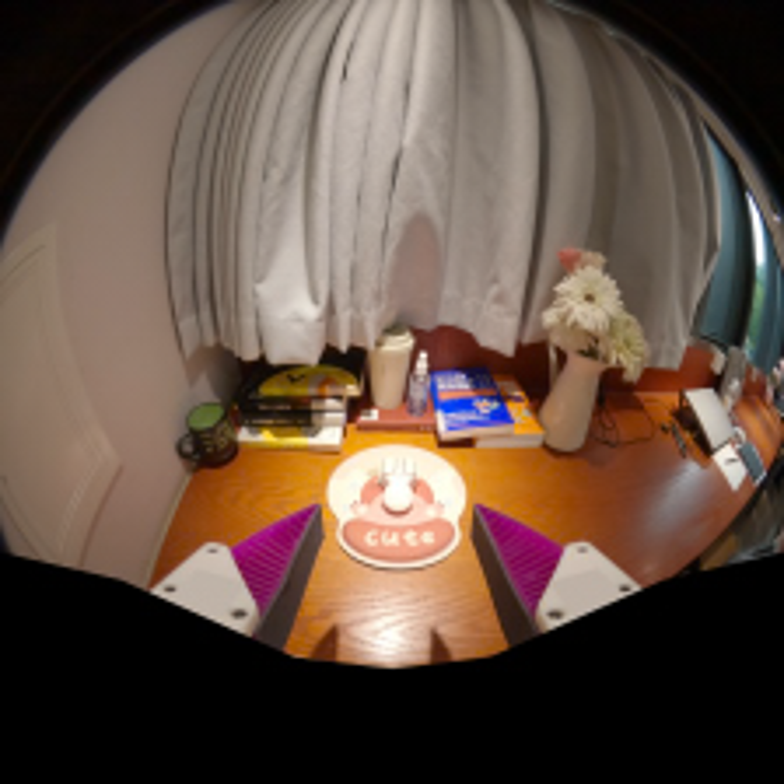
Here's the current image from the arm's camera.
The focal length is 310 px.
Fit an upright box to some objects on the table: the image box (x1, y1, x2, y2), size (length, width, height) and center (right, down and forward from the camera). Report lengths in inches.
- pink cartoon placemat: [326, 444, 466, 567], [9.5, 8.6, 1.3], [0.5, 6.6, 18.4] in
- yellow book: [238, 424, 343, 452], [8.6, 1.6, 1.2], [-8.0, 3.7, 22.3] in

